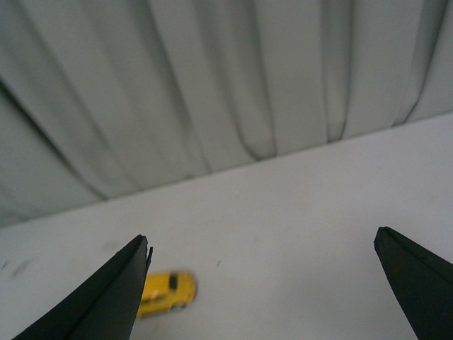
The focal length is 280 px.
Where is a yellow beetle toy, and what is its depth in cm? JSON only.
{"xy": [168, 292], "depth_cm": 34.4}
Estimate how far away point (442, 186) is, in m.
0.400
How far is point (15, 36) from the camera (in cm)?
34.1
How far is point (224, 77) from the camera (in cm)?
40.1
